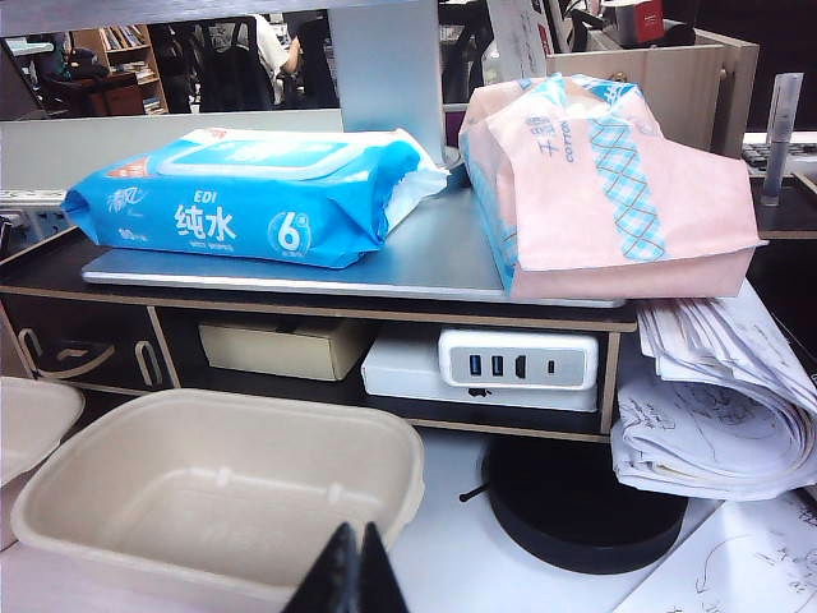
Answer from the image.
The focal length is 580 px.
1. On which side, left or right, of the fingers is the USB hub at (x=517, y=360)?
Right, as far as I can tell.
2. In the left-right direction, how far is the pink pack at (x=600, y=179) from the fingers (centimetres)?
Close to 8.5 cm to the right.
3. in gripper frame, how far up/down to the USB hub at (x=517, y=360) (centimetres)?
It's 9.3 cm down.
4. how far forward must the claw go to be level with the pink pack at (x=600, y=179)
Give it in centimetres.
Approximately 18.2 cm.
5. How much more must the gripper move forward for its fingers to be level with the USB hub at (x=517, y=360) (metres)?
0.170 m.
